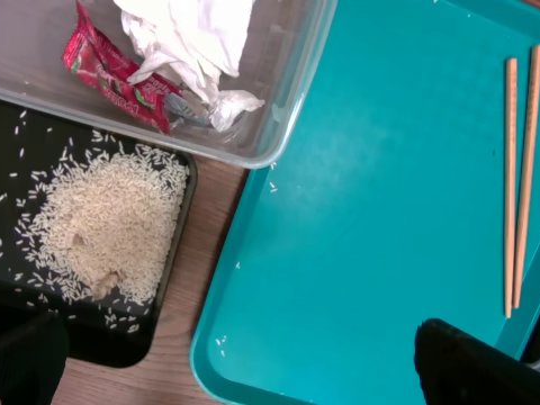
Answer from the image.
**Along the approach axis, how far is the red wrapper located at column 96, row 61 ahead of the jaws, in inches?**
Measured along the approach axis, the fingertips are short of the red wrapper located at column 96, row 61 by 7.8 inches.

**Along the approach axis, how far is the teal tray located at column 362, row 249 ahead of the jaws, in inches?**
Measured along the approach axis, the fingertips are short of the teal tray located at column 362, row 249 by 8.3 inches.

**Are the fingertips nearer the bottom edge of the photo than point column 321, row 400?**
No.

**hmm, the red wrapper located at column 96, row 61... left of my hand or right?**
For alignment with the red wrapper located at column 96, row 61, the direction of travel is left.

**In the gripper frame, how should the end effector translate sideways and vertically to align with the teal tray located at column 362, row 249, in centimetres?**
To line the gripper up with the teal tray located at column 362, row 249 in its own frame, it should move 10.8 centimetres right and 11.2 centimetres down.

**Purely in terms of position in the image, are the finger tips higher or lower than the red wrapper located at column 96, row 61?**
In the image, the finger tips appear lower than the red wrapper located at column 96, row 61.

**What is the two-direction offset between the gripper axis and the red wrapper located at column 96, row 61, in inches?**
The sideways and vertical offset from the gripper's axis to the red wrapper located at column 96, row 61 is 4.1 inches left and 2.0 inches up.

